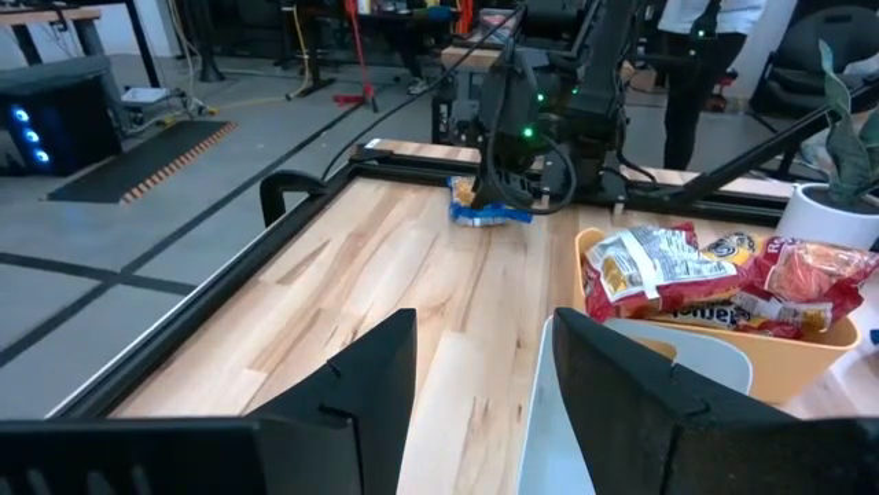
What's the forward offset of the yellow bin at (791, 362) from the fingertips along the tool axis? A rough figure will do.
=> 8 inches
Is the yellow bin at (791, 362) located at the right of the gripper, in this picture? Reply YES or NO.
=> YES
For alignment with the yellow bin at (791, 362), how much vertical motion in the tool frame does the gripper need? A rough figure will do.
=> 6 inches down
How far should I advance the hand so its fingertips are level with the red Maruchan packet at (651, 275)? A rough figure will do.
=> 8 inches
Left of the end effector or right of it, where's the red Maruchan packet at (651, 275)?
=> Right
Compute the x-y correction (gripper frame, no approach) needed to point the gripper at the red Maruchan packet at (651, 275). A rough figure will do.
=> 6 inches right, 3 inches down
